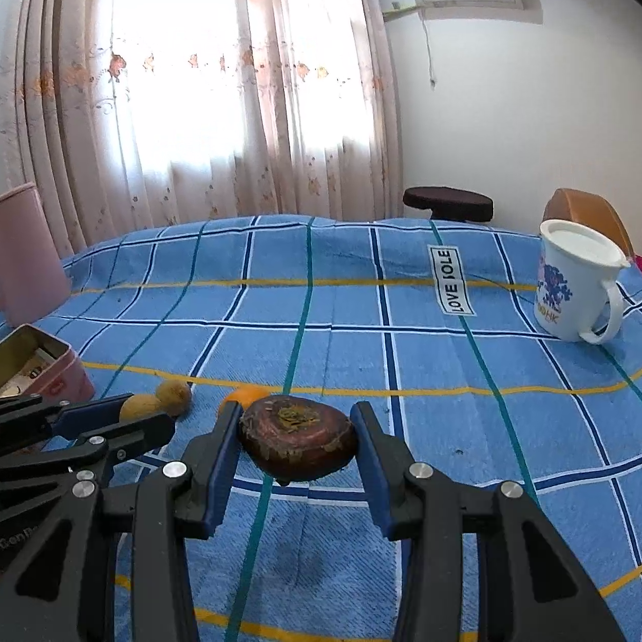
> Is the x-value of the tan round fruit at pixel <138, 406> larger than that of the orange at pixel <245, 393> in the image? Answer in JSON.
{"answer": "no"}
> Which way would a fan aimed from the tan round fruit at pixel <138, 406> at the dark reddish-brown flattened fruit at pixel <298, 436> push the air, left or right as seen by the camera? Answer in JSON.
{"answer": "right"}
